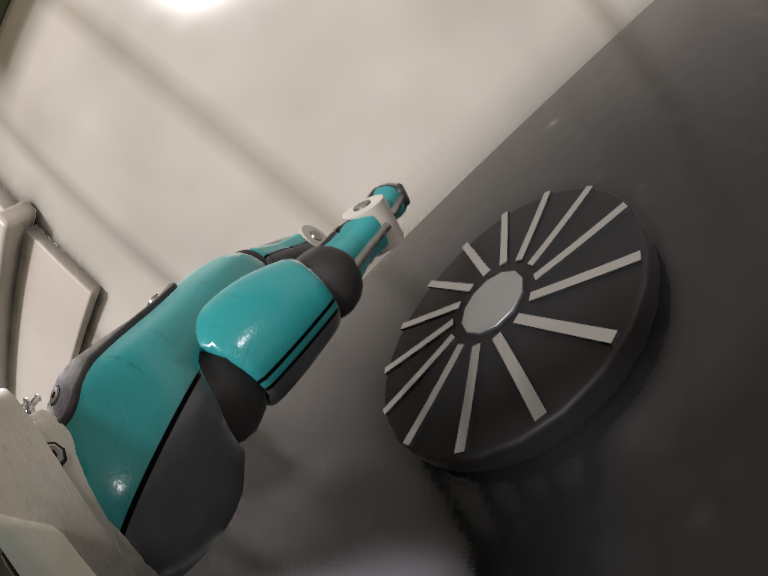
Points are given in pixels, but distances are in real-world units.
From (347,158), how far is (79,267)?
329 mm

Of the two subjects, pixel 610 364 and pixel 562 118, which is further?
pixel 562 118

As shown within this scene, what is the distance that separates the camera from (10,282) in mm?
327

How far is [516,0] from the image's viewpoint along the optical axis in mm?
229

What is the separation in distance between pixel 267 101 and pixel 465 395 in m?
0.27

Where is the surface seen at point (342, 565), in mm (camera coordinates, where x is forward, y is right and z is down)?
(96, -12, 83)

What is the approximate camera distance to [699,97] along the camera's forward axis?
9.6 cm

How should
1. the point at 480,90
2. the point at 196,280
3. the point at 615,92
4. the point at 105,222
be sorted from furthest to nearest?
the point at 105,222 → the point at 480,90 → the point at 615,92 → the point at 196,280

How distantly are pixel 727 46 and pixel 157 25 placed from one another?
38.4cm

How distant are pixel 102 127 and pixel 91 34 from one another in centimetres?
9.6

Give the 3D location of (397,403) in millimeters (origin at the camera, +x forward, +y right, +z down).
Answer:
(119, 4, 36)

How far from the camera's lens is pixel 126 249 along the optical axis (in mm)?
337

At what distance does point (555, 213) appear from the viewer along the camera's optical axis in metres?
0.12

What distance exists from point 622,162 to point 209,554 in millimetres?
278

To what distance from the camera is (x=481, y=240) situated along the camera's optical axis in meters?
0.15

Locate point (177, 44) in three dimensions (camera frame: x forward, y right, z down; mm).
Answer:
(248, -172, -203)

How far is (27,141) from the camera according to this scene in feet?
0.91

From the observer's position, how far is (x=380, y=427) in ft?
0.45

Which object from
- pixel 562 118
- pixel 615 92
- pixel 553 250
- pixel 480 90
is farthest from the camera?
pixel 480 90

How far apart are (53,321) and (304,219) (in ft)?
1.19

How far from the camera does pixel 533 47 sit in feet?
0.81

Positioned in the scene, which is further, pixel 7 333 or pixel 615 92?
pixel 7 333

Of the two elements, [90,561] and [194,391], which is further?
[194,391]
